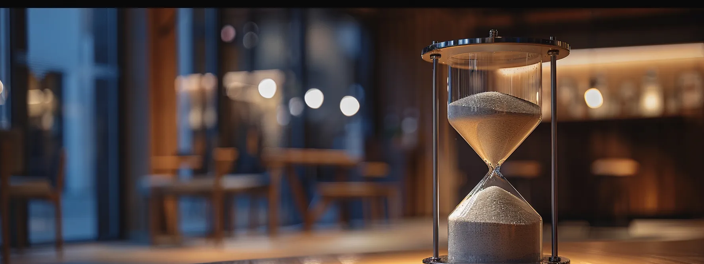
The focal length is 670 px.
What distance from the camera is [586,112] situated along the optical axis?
21.5ft

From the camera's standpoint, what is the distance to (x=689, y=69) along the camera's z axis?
6.52m

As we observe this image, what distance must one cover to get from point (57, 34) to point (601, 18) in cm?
501

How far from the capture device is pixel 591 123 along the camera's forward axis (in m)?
6.30

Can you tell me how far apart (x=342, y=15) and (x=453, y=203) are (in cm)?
280

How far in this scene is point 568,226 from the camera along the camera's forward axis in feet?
21.2

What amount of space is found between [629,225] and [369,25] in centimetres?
429

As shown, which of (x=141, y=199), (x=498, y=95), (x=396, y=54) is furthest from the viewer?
(x=396, y=54)

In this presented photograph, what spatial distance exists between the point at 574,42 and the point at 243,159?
364 centimetres

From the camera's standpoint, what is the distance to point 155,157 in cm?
612

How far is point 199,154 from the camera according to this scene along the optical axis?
6525 mm

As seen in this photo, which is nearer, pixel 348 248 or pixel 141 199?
pixel 348 248

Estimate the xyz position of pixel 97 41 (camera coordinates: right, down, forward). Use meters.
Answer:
(-2.23, -0.79, 5.85)

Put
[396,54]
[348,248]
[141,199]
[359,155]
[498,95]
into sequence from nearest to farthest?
[498,95]
[348,248]
[141,199]
[359,155]
[396,54]

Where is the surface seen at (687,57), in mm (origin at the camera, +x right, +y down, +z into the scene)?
(3253, -725, 6482)

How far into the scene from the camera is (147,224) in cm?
591

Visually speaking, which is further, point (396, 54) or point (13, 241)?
point (396, 54)

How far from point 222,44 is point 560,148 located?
140 inches

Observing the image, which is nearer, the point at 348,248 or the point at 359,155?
the point at 348,248

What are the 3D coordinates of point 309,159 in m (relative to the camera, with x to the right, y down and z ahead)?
(-0.39, 0.25, 6.20)

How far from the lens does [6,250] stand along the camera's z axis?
4078 millimetres

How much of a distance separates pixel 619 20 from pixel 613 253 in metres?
6.01

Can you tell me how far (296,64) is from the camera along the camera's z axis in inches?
308
